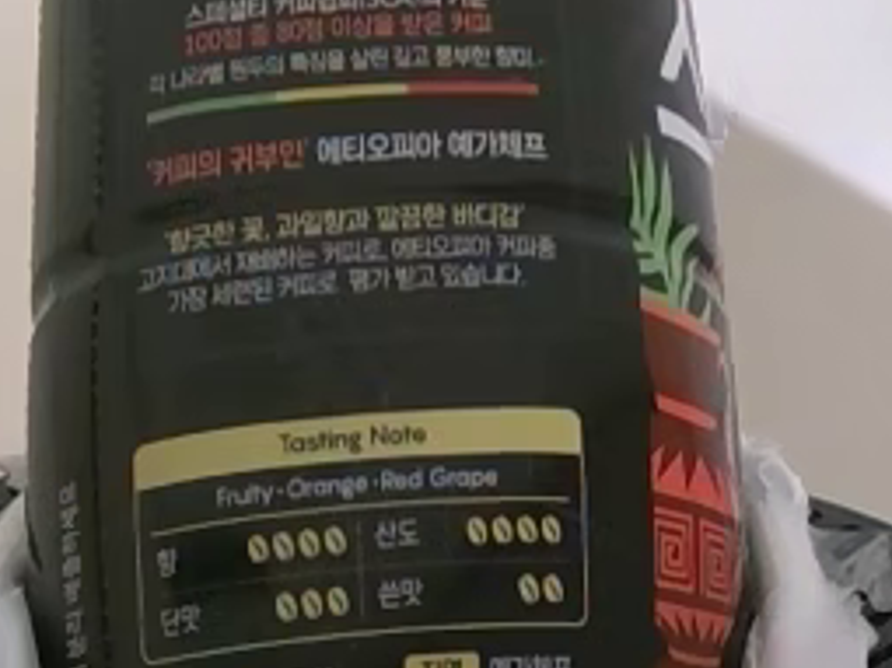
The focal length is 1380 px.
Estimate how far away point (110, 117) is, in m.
0.103
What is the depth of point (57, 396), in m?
0.102
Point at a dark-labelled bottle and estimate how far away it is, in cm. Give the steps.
Pixel: (365, 361)
Edges: (31, 376), (726, 339)
Apparent size = √((726 - 31)² + (376 - 339)²) = 696 px
True size ≈ 5.3 cm
Depth = focal length · true size / apparent size = 1380 · 5.3 / 696 = 10.5 cm
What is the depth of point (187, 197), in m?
0.101
